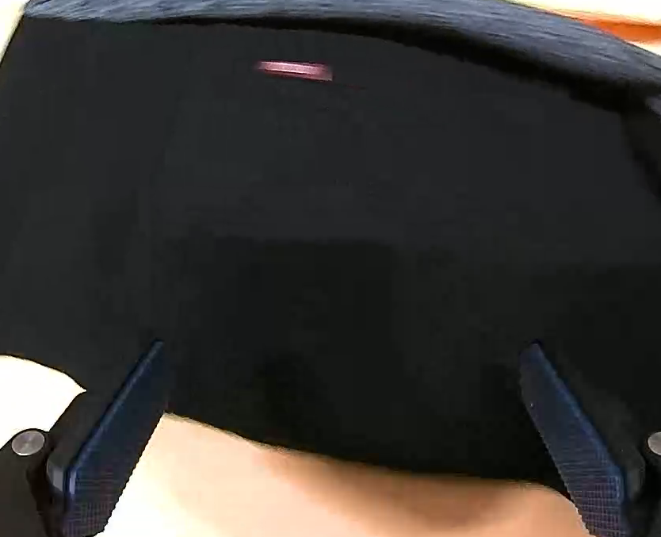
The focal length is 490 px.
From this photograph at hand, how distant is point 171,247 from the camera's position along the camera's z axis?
7.25 inches

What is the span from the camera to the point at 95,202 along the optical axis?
18.8 centimetres

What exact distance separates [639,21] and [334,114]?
0.176m

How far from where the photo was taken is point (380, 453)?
170 millimetres

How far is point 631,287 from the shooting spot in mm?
171

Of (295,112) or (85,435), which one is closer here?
(85,435)

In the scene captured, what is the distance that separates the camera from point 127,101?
0.192 m

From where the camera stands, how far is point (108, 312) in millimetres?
183

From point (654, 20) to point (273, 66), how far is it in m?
0.203

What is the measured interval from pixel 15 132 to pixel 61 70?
3.8 centimetres

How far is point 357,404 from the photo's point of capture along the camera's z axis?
6.84 inches

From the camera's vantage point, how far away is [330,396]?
0.573ft

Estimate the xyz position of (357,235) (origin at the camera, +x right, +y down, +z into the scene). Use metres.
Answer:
(0.010, -0.012, 0.180)

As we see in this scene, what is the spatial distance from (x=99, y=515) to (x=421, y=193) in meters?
0.149

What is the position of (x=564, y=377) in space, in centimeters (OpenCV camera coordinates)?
(4.8, 2.4, 9.3)

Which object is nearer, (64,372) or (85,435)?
(85,435)

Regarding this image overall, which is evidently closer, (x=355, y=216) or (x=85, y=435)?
(x=85, y=435)

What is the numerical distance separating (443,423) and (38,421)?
0.169 metres

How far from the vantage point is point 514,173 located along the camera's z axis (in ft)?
0.593

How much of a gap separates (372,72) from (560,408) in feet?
0.476

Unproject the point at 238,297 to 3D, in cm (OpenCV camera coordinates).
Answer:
(-3.4, 1.1, 18.1)
